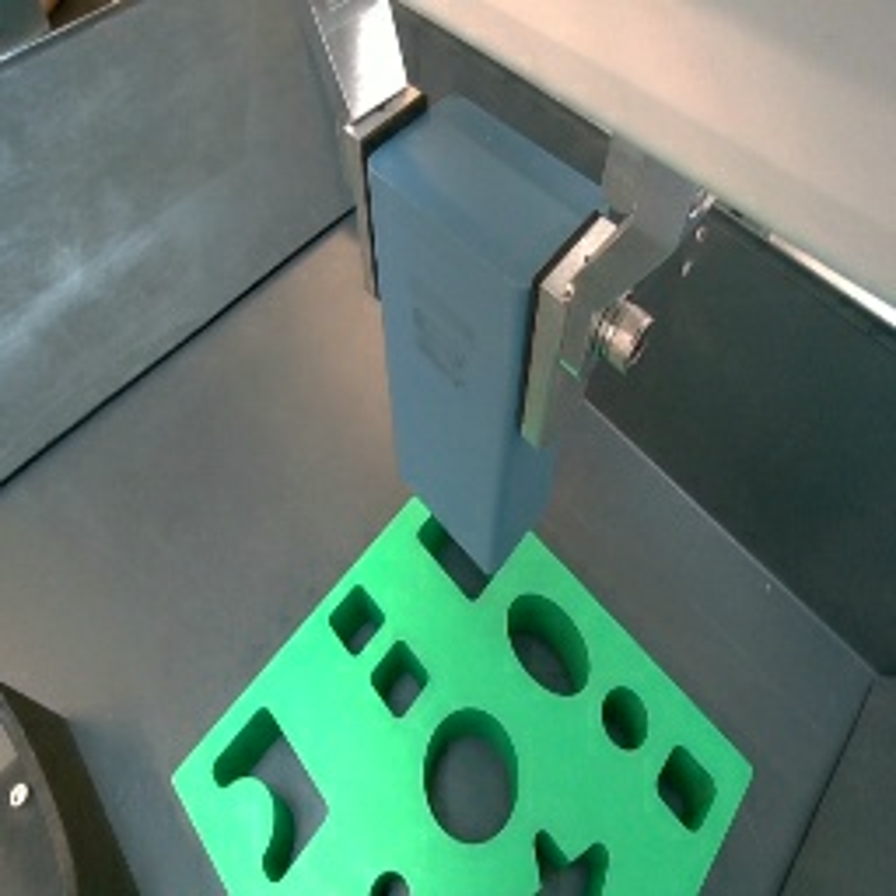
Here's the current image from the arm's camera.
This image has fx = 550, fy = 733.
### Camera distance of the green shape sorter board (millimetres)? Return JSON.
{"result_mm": 297}

